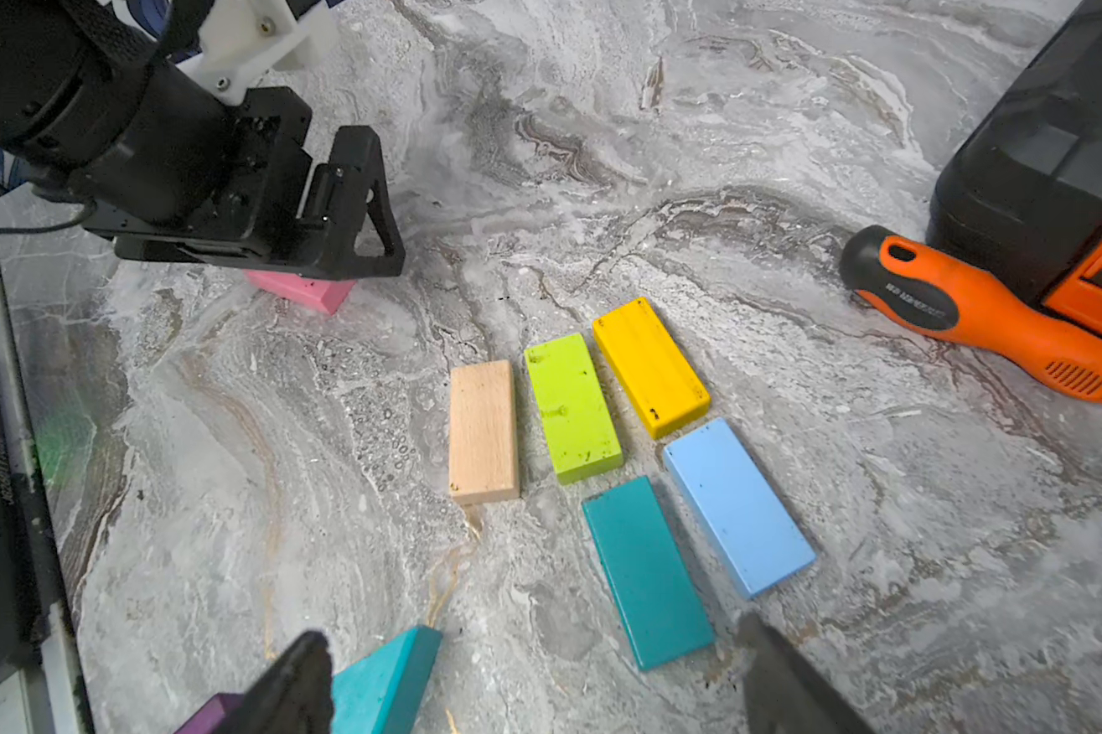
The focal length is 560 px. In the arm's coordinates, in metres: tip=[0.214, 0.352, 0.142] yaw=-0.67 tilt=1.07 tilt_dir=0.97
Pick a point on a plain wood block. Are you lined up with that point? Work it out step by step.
Plain wood block: at (484, 469)
Spot straight below the gripper: (589, 711)
Gap right in the picture ≈ -0.040 m
Gap up in the picture ≈ 0.082 m
Picture right, in the arm's axes = (cos(yaw), sin(yaw)) = (cos(-0.67), sin(-0.67)) = (0.784, -0.621)
Picture up, in the arm's axes = (-sin(yaw), cos(yaw)) = (0.621, 0.784)
Move = gap right * picture right + gap up * picture up = -0.040 * (0.784, -0.621) + 0.082 * (0.621, 0.784) = (0.020, 0.089) m
New position = tip + move = (0.214, 0.352) + (0.020, 0.089) = (0.234, 0.441) m
Distance to move = sqrt(0.020^2 + 0.089^2) = 0.091 m
Lined up (within 0.02 m)? 0.091 >= 0.02, so no
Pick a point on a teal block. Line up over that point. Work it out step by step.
Teal block: at (378, 690)
Spot straight below the gripper: (589, 711)
Gap right in the picture ≈ -0.069 m
Gap up in the picture ≈ 0.004 m
Picture right, in the arm's axes = (cos(yaw), sin(yaw)) = (cos(-0.67), sin(-0.67)) = (0.784, -0.621)
Picture up, in the arm's axes = (-sin(yaw), cos(yaw)) = (0.621, 0.784)
Move = gap right * picture right + gap up * picture up = -0.069 * (0.784, -0.621) + 0.004 * (0.621, 0.784) = (-0.052, 0.046) m
New position = tip + move = (0.214, 0.352) + (-0.052, 0.046) = (0.162, 0.398) m
Distance to move = sqrt((-0.052)^2 + 0.046^2) = 0.069 m
Lined up before the move (within 0.02 m)? 0.069 >= 0.02, so no
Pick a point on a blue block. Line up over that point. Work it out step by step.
Blue block: at (725, 487)
Spot straight below the gripper: (589, 711)
Gap right in the picture ≈ 0.057 m
Gap up in the picture ≈ 0.070 m
Picture right, in the arm's axes = (cos(yaw), sin(yaw)) = (cos(-0.67), sin(-0.67)) = (0.784, -0.621)
Picture up, in the arm's axes = (-sin(yaw), cos(yaw)) = (0.621, 0.784)
Move = gap right * picture right + gap up * picture up = 0.057 * (0.784, -0.621) + 0.070 * (0.621, 0.784) = (0.088, 0.019) m
New position = tip + move = (0.214, 0.352) + (0.088, 0.019) = (0.302, 0.371) m
Distance to move = sqrt(0.088^2 + 0.019^2) = 0.090 m
Lined up before the move (within 0.02 m)? 0.090 >= 0.02, so no
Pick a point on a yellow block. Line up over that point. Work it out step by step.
Yellow block: at (658, 379)
Spot straight below the gripper: (589, 711)
Gap right in the picture ≈ 0.036 m
Gap up in the picture ≈ 0.117 m
Picture right, in the arm's axes = (cos(yaw), sin(yaw)) = (cos(-0.67), sin(-0.67)) = (0.784, -0.621)
Picture up, in the arm's axes = (-sin(yaw), cos(yaw)) = (0.621, 0.784)
Move = gap right * picture right + gap up * picture up = 0.036 * (0.784, -0.621) + 0.117 * (0.621, 0.784) = (0.101, 0.069) m
New position = tip + move = (0.214, 0.352) + (0.101, 0.069) = (0.315, 0.421) m
Distance to move = sqrt(0.101^2 + 0.069^2) = 0.122 m
Lined up before the move (within 0.02 m)? 0.122 >= 0.02, so no
